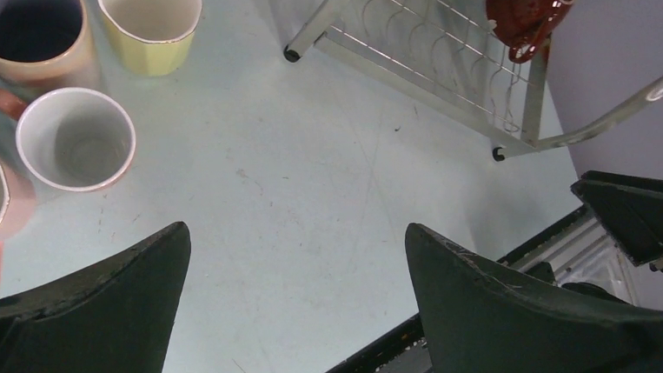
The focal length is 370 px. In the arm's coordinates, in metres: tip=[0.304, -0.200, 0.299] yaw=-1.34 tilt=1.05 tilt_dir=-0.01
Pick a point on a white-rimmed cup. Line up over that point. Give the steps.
White-rimmed cup: pixel (76, 139)
Spot straight below the gripper: (196, 232)
Offset right in the image ≈ -0.121 m
Offset up in the image ≈ 0.090 m
Image right, in the arm's axes = (cos(yaw), sin(yaw)) = (cos(-1.34), sin(-1.34)) = (0.229, -0.973)
Image up, in the arm's axes = (-sin(yaw), cos(yaw)) = (0.973, 0.229)
Move = offset right × image right + offset up × image up = -0.121 × (0.229, -0.973) + 0.090 × (0.973, 0.229) = (0.060, 0.138) m
Target = tip + move = (0.304, -0.200) + (0.060, 0.138) = (0.364, -0.062) m
Distance to move = √(0.060² + 0.138²) = 0.150 m
Lined up to begin with (within 0.02 m)? 0.150 ≥ 0.02, so no
